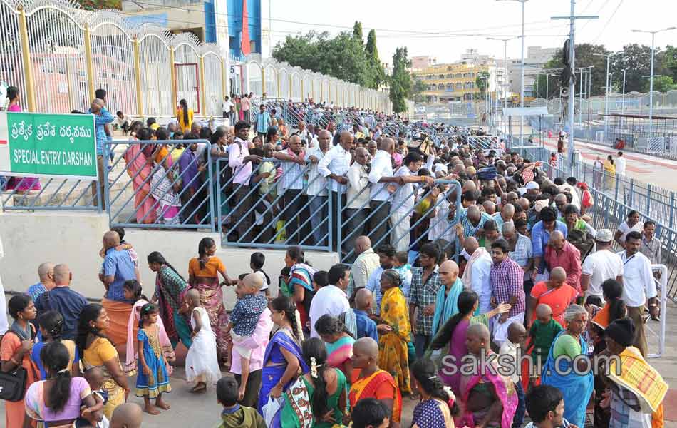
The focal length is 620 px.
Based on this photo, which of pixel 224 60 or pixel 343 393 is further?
pixel 224 60

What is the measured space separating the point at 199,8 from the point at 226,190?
3128 cm

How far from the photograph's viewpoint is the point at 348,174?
722 centimetres

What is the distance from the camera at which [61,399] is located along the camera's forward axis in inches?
147

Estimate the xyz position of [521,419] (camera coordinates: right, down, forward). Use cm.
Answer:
(146, 165, 496)

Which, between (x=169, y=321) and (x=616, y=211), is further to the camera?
(x=616, y=211)

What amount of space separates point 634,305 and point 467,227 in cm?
183

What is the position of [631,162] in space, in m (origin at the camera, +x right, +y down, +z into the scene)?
(15.56, -2.71, 32.97)

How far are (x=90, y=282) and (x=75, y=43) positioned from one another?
6267 mm

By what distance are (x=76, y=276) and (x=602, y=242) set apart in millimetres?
6360

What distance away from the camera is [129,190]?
10.3 metres

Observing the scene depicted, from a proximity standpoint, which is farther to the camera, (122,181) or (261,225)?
(122,181)

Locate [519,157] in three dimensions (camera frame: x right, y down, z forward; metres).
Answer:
(4.71, -1.48, 16.16)

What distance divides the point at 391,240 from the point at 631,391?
3692 mm

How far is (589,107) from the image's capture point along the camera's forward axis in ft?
203

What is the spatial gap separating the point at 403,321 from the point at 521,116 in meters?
20.0

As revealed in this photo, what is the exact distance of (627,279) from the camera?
6285mm

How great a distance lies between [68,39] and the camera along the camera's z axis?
1200 cm

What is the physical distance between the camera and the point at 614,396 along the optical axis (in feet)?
13.8

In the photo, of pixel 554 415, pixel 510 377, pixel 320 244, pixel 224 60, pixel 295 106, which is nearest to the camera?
pixel 554 415

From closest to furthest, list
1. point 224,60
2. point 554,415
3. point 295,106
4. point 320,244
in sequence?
point 554,415 < point 320,244 < point 224,60 < point 295,106

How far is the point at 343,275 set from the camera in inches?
204

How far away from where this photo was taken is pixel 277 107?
2486cm
